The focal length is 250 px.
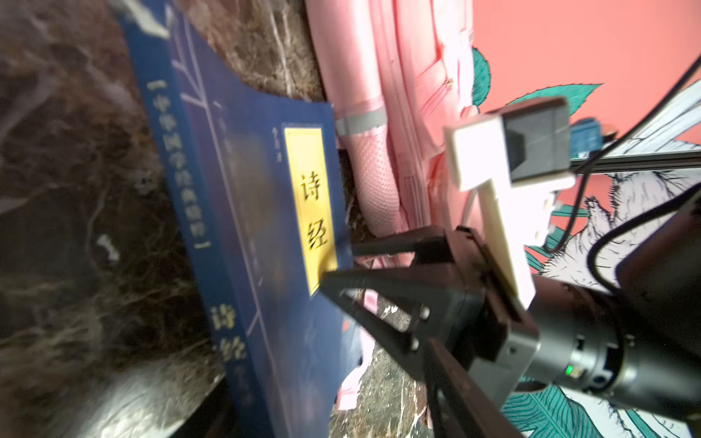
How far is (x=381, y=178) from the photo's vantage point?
0.18 m

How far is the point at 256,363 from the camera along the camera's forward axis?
0.206 ft

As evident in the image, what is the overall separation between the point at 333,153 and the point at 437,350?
12.4 cm

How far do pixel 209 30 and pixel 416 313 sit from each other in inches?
6.45

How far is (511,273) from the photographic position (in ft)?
0.40

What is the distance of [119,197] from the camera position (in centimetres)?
8.6

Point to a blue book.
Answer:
[246, 189]

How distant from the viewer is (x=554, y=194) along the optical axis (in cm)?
12.3

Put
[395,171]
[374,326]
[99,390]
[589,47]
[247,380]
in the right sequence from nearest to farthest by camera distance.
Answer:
[247,380] → [99,390] → [374,326] → [395,171] → [589,47]

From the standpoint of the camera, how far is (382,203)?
0.619 ft

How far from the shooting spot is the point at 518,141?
0.11m

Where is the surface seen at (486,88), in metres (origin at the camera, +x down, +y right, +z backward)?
(-0.277, 0.345, -0.594)

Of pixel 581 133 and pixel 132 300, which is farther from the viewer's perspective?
pixel 581 133

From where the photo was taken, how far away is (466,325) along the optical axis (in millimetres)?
123

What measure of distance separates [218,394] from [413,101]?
0.641ft

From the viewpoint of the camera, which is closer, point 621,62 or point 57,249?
point 57,249

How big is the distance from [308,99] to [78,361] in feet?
0.51

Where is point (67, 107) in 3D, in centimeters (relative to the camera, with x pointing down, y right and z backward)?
(-3.0, -8.6, -7.6)
